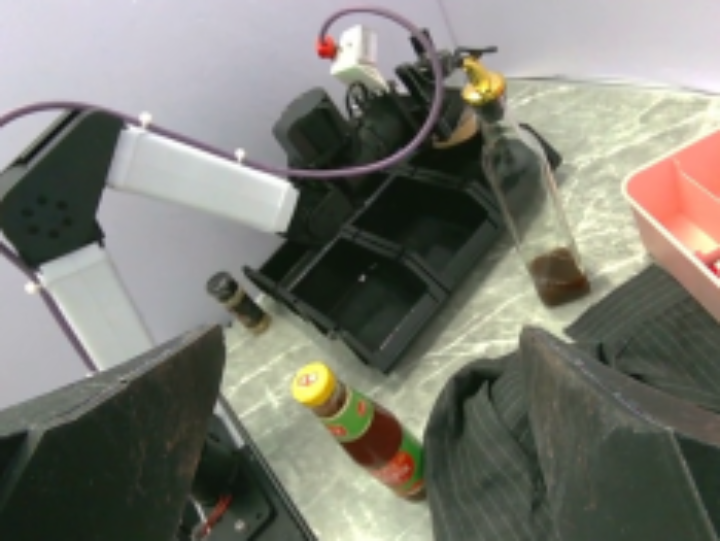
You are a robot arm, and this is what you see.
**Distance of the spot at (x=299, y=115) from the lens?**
About 0.526 meters

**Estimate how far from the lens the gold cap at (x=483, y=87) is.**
About 0.399 meters

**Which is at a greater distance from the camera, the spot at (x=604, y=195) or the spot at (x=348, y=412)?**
The spot at (x=604, y=195)

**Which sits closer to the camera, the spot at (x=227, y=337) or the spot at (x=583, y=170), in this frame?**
The spot at (x=583, y=170)

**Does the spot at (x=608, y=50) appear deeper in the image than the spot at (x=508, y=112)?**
Yes

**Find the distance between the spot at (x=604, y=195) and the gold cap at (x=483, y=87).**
About 0.303 meters

